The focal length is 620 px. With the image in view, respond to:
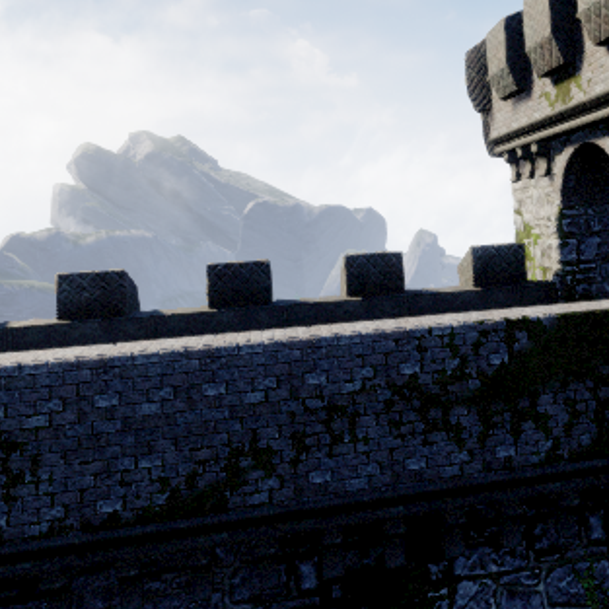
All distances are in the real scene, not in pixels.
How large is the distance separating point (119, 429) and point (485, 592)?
6.57m

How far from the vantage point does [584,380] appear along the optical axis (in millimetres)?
10354

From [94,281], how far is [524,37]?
11.2m

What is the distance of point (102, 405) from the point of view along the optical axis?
10110mm

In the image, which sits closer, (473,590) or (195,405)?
(195,405)

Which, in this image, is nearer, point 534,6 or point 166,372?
point 166,372

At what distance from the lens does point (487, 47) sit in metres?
14.9

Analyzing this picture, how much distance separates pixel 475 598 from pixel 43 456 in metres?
7.19

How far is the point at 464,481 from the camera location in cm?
1043

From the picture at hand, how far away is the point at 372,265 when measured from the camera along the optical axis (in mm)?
14279

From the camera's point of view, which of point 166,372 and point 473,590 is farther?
point 473,590

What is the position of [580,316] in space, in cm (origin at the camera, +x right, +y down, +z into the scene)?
(471, 21, 1022)

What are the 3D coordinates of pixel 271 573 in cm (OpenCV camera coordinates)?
(-38, 402, 1089)

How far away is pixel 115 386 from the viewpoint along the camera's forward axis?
397 inches

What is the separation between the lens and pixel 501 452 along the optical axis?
1044cm

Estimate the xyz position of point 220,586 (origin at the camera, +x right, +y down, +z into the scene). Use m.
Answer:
(-1.15, 4.21, 11.04)

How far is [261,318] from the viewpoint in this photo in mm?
14053

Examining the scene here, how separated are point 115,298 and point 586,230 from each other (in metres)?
10.6

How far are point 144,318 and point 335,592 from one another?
6435mm

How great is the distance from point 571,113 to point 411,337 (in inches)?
241

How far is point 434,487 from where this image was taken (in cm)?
1041
